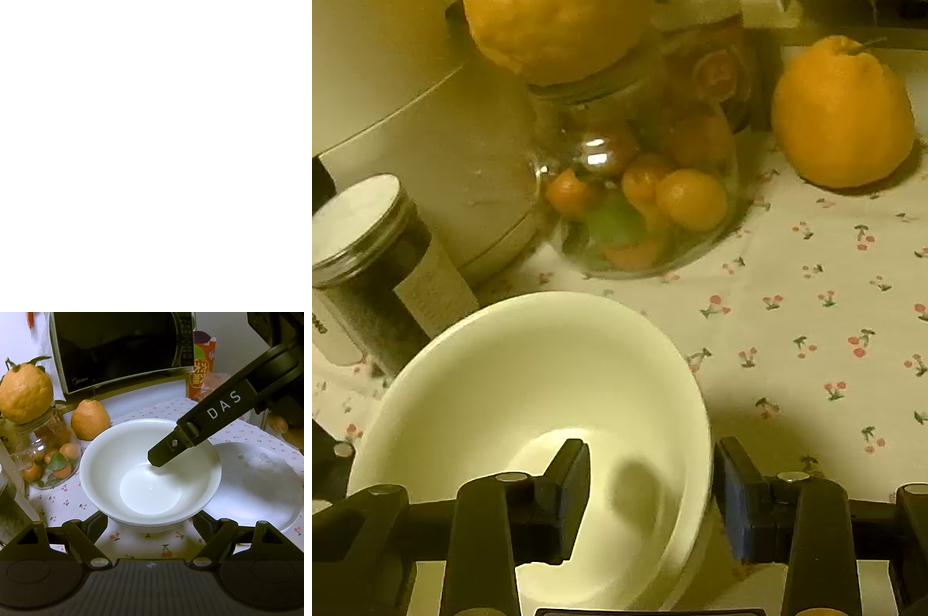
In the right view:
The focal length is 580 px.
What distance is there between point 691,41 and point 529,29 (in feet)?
0.476

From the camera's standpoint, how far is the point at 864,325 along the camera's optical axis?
0.285m

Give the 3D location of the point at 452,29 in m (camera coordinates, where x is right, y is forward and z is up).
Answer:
(-0.101, 0.309, 0.165)

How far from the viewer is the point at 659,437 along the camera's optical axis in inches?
5.79

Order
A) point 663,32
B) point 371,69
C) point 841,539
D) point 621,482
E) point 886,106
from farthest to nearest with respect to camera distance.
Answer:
point 663,32, point 886,106, point 371,69, point 621,482, point 841,539

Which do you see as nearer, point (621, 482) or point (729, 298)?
point (621, 482)

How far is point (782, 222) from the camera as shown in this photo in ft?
1.148

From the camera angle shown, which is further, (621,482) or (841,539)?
(621,482)

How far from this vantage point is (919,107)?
37.4 centimetres

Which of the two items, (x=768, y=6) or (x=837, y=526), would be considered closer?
(x=837, y=526)

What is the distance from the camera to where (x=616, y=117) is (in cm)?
31.6

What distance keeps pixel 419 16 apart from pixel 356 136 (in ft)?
0.254

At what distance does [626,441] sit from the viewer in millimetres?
161

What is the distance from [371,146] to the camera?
306mm

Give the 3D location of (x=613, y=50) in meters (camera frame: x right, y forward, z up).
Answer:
(-0.004, 0.268, 0.126)

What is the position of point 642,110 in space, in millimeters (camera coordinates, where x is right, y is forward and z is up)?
(12, 317, 111)

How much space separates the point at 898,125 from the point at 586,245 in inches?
8.44

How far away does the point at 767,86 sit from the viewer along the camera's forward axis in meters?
0.426

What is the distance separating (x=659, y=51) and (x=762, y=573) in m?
0.267

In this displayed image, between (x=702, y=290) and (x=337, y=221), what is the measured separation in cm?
20.4

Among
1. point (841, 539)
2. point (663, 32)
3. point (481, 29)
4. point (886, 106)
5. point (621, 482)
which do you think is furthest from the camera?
point (663, 32)

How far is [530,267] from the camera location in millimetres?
395

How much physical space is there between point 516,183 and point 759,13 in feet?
0.768
